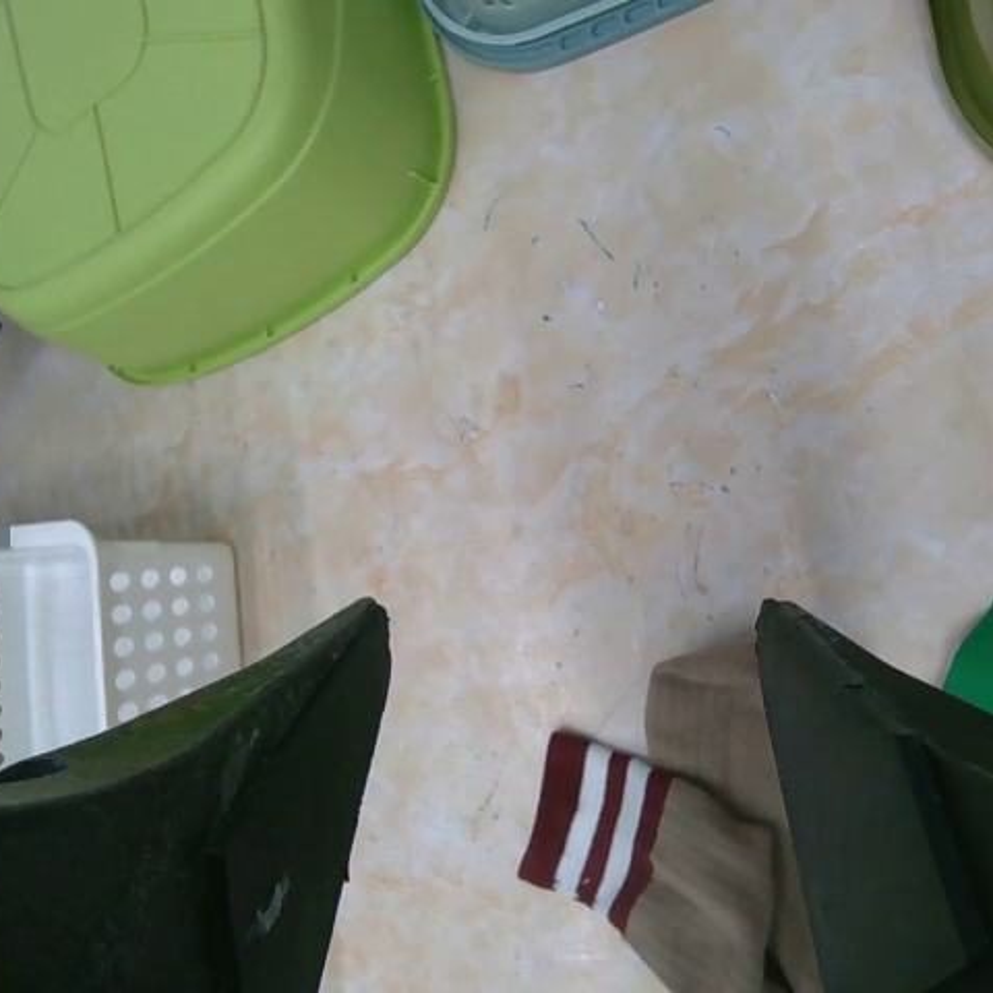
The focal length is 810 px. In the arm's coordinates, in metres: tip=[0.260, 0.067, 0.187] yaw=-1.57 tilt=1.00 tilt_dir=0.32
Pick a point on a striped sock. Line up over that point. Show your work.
Striped sock: pixel (632, 838)
Going straight down, the gripper lands at: (788, 580)
Error right in the picture ≈ -0.062 m
Error up in the picture ≈ -0.105 m
Picture right, in the arm's axes = (cos(yaw), sin(yaw)) = (cos(-1.57), sin(-1.57)) = (0.001, -1.000)
Picture up, in the arm's axes = (-sin(yaw), cos(yaw)) = (1.000, 0.001)
Move = error right × picture right + error up × picture up = -0.062 × (0.001, -1.000) + (-0.105) × (1.000, 0.001) = (-0.105, 0.062) m
New position = tip + move = (0.260, 0.067) + (-0.105, 0.062) = (0.155, 0.129) m
Length of the move = √((-0.105)² + 0.062²) = 0.122 m
Already lined up (within 0.02 m)? 0.122 ≥ 0.02, so no
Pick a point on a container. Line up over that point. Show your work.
Container: pixel (187, 174)
Going straight down, the gripper lands at: (788, 580)
Error right in the picture ≈ -0.228 m
Error up in the picture ≈ 0.166 m
Picture right, in the arm's axes = (cos(yaw), sin(yaw)) = (cos(-1.57), sin(-1.57)) = (0.001, -1.000)
Picture up, in the arm's axes = (-sin(yaw), cos(yaw)) = (1.000, 0.001)
Move = error right × picture right + error up × picture up = -0.228 × (0.001, -1.000) + 0.166 × (1.000, 0.001) = (0.166, 0.228) m
New position = tip + move = (0.260, 0.067) + (0.166, 0.228) = (0.426, 0.295) m
Length of the move = √(0.166² + 0.228²) = 0.282 m
Already lined up (within 0.02 m)? 0.282 ≥ 0.02, so no
